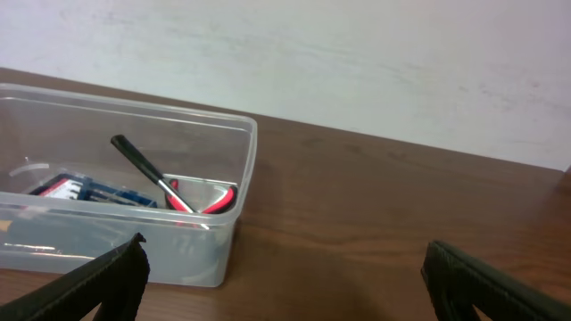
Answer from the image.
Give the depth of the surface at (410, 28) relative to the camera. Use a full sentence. Relative to the camera, the surface at (410, 28) sits at a depth of 19.1 inches.
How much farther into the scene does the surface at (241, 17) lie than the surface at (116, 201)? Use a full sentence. Depth-wise, the surface at (241, 17) exceeds the surface at (116, 201) by 7.0 inches.
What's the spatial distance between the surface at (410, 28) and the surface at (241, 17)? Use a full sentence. The surface at (410, 28) and the surface at (241, 17) sit about 11.4 inches from each other.
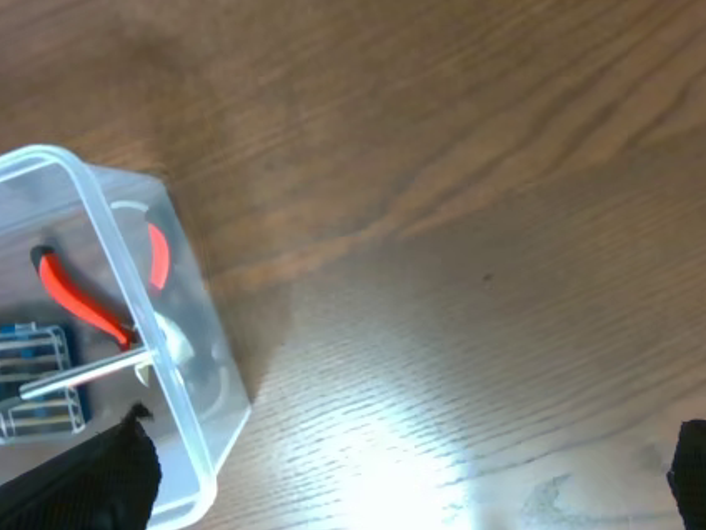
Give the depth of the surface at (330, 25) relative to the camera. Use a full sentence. Relative to the camera, the surface at (330, 25) sits at a depth of 12.5 inches.
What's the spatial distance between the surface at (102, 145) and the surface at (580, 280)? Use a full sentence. The surface at (102, 145) and the surface at (580, 280) sit about 12.0 inches from each other.
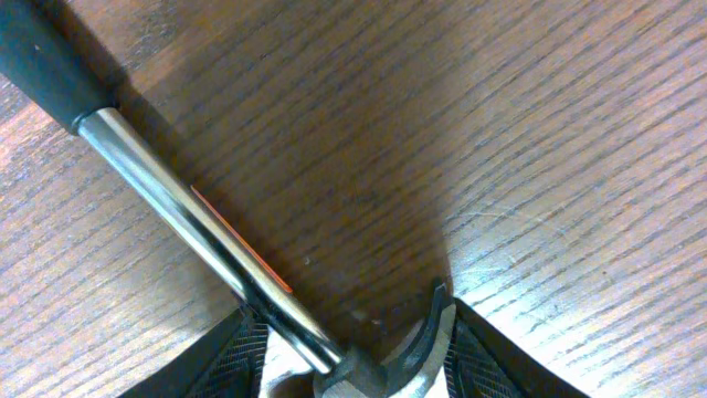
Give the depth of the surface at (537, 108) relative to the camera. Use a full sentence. Relative to the camera, the surface at (537, 108) sits at a depth of 3.3 inches.
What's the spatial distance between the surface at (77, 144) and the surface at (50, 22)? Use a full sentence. The surface at (77, 144) and the surface at (50, 22) sit about 1.1 inches from each other.
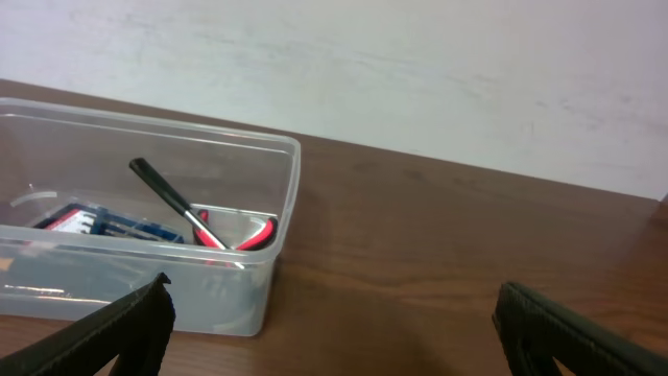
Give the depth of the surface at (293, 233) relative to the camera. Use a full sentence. Relative to the camera, the surface at (293, 233) sits at a depth of 15.1 inches.
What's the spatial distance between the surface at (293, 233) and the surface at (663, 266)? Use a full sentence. The surface at (293, 233) and the surface at (663, 266) sit about 18.8 inches from each other.
